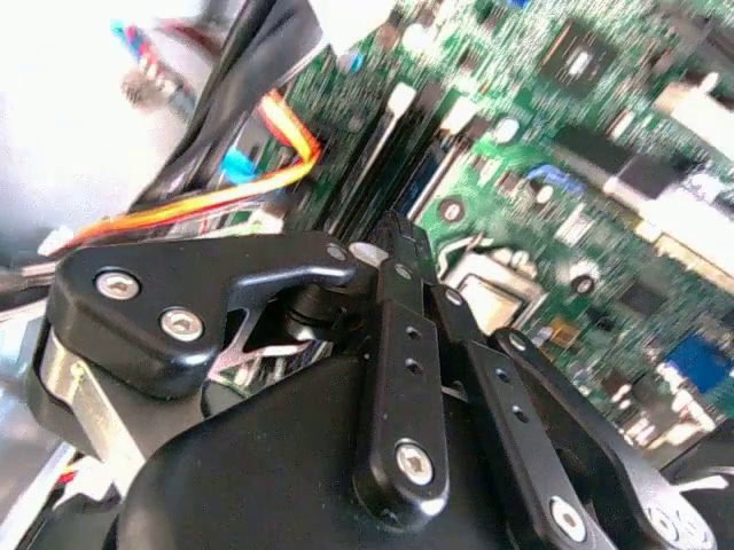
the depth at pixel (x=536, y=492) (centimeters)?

6.8

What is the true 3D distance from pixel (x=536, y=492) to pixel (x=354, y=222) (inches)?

5.4

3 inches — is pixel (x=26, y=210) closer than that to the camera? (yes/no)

no

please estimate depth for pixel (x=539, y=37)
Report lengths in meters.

0.162

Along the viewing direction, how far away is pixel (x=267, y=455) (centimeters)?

6.3

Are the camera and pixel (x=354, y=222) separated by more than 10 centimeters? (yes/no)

yes

